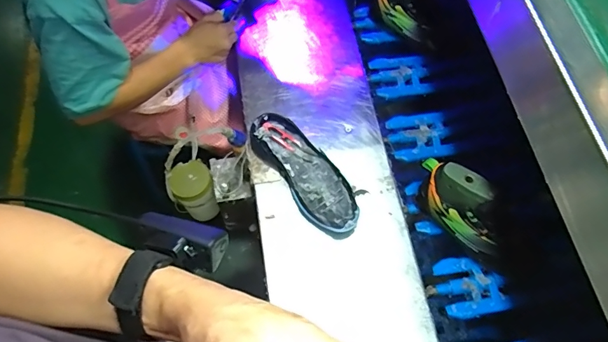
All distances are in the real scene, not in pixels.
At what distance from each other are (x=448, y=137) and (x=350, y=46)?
259mm

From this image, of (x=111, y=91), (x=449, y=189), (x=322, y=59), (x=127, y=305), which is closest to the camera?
(x=127, y=305)

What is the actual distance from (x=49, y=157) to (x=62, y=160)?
1.88 inches

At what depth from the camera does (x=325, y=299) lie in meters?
0.69

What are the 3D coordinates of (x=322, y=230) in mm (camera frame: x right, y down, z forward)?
(30, 95, 682)

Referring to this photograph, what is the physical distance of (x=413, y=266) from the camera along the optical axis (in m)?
0.68

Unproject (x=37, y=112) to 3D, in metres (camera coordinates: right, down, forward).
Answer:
(-1.019, -0.223, 1.643)

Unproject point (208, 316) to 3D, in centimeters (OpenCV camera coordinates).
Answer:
(-5.9, 9.1, 26.8)

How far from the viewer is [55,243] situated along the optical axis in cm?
32.4

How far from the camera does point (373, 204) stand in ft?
2.35

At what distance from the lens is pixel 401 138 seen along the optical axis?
80.8 centimetres

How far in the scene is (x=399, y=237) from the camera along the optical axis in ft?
2.28

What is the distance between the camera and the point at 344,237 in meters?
0.70

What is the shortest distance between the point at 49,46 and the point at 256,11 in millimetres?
380

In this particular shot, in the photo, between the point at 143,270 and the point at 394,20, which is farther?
the point at 394,20

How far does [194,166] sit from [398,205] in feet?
1.20

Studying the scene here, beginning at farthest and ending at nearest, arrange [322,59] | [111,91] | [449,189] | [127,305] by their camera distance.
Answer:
[322,59], [111,91], [449,189], [127,305]

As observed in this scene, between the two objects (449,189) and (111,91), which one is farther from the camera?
(111,91)

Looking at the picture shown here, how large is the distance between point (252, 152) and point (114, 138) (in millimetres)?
1318

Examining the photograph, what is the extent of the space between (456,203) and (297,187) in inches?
9.89

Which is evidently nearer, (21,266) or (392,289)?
(21,266)

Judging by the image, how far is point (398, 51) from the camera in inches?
35.99

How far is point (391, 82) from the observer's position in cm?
86.6
